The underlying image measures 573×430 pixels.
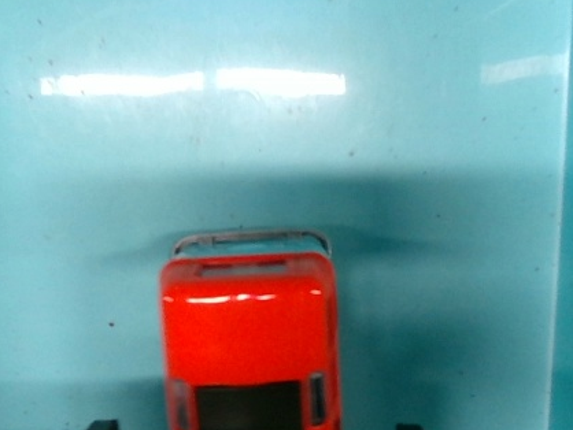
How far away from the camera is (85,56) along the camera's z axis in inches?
6.81

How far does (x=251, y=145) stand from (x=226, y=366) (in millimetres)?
75

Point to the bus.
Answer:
[251,356]

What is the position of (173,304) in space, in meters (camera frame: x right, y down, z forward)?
(-0.028, 0.023, 0.133)

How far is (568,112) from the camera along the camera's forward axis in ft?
0.57

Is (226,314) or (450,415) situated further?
(450,415)

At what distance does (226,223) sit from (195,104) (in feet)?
0.13

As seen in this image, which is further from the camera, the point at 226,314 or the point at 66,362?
the point at 66,362

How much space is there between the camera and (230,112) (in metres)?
0.18

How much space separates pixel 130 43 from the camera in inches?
6.79

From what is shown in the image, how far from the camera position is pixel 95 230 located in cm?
18.0

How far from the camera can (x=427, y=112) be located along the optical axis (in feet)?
0.58

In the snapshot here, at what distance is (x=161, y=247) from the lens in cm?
18.1

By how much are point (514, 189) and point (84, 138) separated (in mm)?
144

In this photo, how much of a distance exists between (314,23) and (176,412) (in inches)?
4.88

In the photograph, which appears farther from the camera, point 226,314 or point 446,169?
point 446,169

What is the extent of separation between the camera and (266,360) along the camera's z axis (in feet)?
0.44

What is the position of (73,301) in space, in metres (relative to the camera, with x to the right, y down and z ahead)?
(-0.074, 0.030, 0.183)
